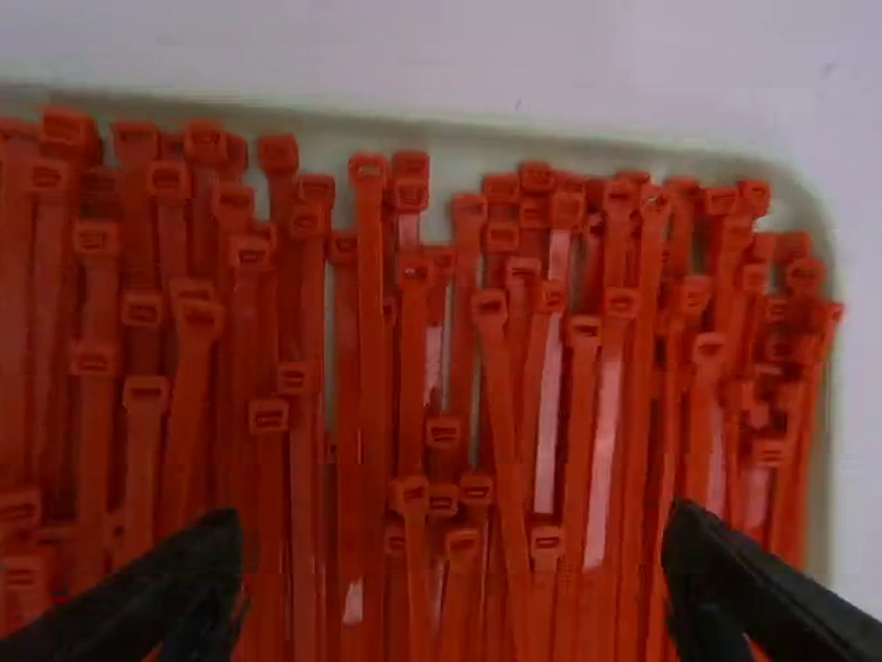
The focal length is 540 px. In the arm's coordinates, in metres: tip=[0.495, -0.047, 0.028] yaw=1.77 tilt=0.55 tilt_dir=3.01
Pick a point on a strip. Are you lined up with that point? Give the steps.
Strip: pixel (488, 302)
Spot straight below the gripper: (424, 485)
Gap right in the picture ~ 0.016 m
Gap up in the picture ~ 0.046 m
Picture right, in the arm's axes = (cos(yaw), sin(yaw)) = (cos(1.77), sin(1.77)) = (-0.198, 0.980)
Picture up, in the arm's axes = (-sin(yaw), cos(yaw)) = (-0.980, -0.198)
Move = gap right * picture right + gap up * picture up = 0.016 * (-0.198, 0.980) + 0.046 * (-0.980, -0.198) = (-0.048, 0.007) m
Target = tip + move = (0.495, -0.047) + (-0.048, 0.007) = (0.447, -0.040) m
Distance to move = sqrt((-0.048)**2 + 0.007**2) = 0.049 m
Lined up (within 0.02 m)? 0.049 >= 0.02, so no
